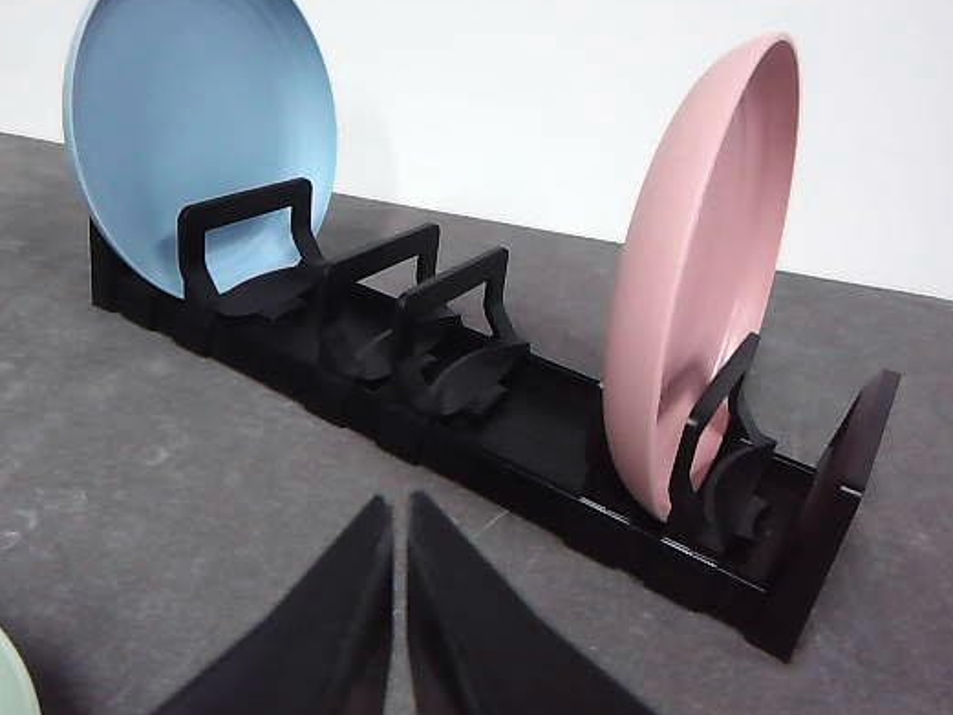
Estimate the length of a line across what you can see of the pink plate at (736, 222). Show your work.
True span ≈ 17.3 cm
Edge pixels: (634, 496), (759, 37)
Span in pixels = √((759 - 634)² + (496 - 37)²) = 476 px
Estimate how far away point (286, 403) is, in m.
0.43
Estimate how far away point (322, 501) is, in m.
0.36
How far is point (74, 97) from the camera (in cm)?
40.3
